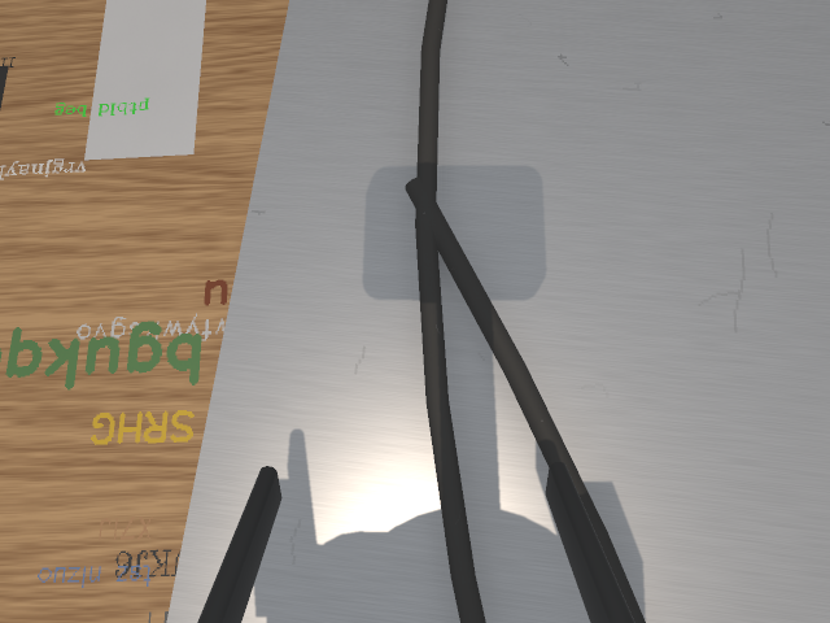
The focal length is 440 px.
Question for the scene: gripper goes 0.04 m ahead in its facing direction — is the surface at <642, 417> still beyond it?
no

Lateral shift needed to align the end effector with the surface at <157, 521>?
left by 0.071 m

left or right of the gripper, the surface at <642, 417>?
right

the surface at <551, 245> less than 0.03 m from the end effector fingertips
no

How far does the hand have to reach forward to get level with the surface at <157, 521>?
approx. 0.009 m

